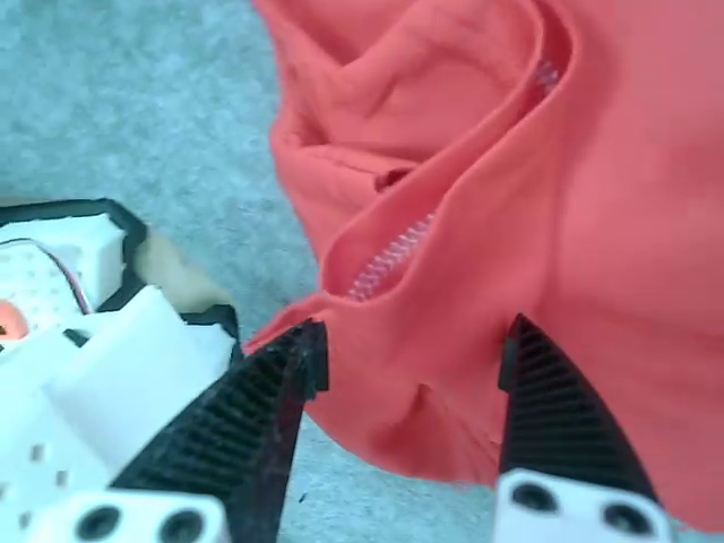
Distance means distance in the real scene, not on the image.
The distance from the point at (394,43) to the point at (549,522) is 102 millimetres.
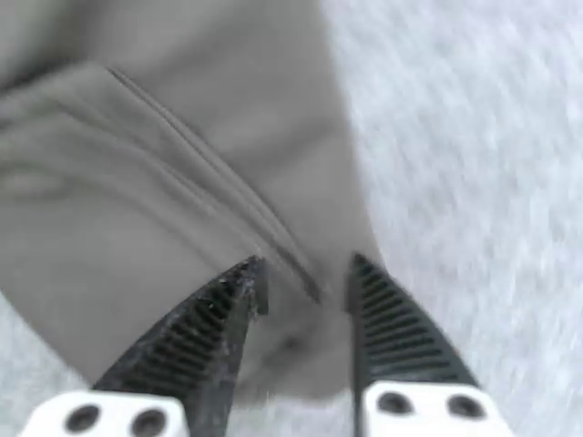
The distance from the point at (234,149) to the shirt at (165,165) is 25 millimetres.
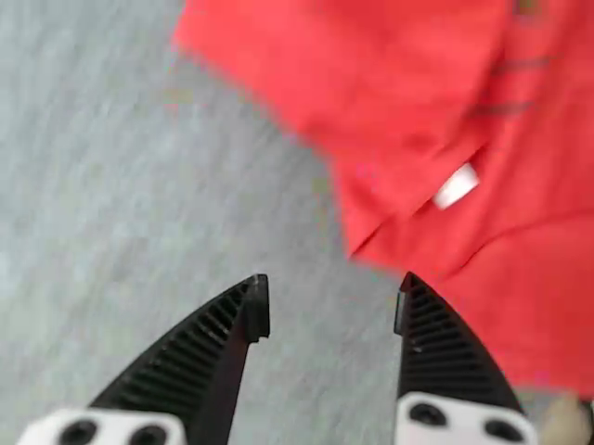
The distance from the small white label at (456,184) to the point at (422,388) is 167 millimetres.
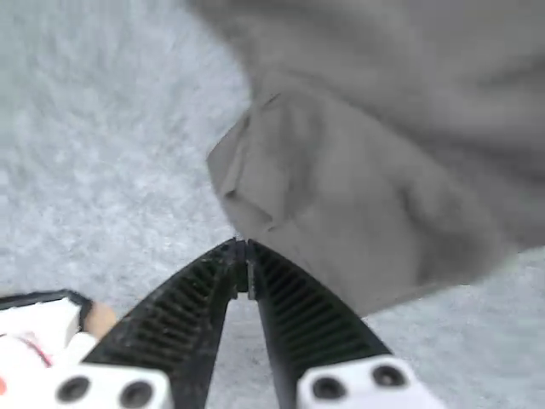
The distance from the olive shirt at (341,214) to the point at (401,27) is 76 millimetres.
